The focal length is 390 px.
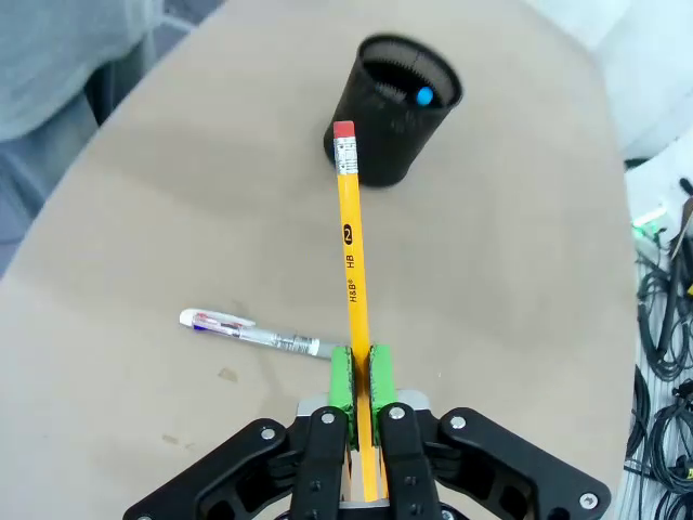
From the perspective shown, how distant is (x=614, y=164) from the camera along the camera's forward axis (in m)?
0.482

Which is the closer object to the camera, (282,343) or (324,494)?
(324,494)

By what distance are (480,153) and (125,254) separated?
13.53 inches

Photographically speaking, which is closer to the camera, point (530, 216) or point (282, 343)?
point (282, 343)

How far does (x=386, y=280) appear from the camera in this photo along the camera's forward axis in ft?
0.979

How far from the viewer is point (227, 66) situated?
32.9 cm

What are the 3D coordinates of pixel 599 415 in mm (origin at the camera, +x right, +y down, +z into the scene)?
(253, 151, 314)

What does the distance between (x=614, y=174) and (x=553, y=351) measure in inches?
12.83

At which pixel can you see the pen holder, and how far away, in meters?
[395,119], 0.253 meters

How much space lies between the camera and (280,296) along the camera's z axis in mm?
270

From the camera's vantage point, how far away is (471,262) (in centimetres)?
32.9

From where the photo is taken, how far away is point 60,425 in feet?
0.630

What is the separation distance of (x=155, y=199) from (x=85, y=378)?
0.453ft

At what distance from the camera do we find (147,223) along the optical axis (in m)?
0.258

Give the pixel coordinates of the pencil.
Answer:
[349, 249]

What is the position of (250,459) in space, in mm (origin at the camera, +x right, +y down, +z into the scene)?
(-24, 50, 90)

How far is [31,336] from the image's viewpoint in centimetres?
20.4

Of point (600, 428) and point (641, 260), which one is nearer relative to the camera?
point (600, 428)

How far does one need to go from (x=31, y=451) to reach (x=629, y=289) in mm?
603
